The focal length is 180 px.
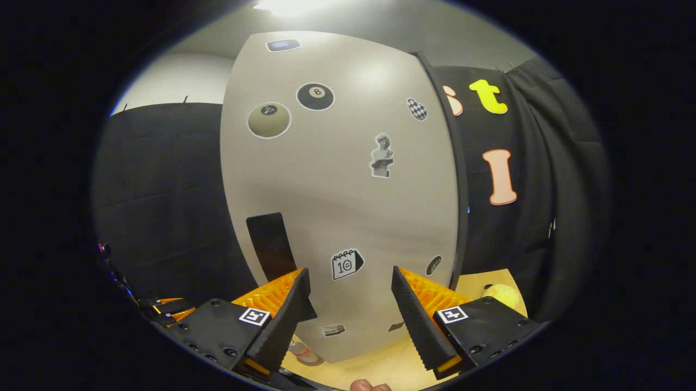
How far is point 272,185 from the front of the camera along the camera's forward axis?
0.469 ft

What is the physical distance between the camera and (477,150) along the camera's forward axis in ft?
2.062

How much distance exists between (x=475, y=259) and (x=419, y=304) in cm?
88.9

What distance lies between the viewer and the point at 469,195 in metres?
0.662

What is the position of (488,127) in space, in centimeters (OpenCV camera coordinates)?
(69.0, -40.5, 58.7)

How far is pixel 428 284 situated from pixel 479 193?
76.9 centimetres

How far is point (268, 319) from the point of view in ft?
0.204

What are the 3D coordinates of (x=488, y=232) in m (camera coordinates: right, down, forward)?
(0.673, 0.179, 0.637)

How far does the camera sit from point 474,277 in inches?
23.48

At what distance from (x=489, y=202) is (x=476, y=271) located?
16.51 inches

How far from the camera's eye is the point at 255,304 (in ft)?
0.252

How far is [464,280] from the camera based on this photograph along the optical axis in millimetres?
608

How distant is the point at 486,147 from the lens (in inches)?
23.92

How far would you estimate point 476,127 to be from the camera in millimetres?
616

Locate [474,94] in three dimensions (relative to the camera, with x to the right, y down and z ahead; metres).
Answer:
(0.674, -0.647, 0.584)

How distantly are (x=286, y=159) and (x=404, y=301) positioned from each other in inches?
6.47
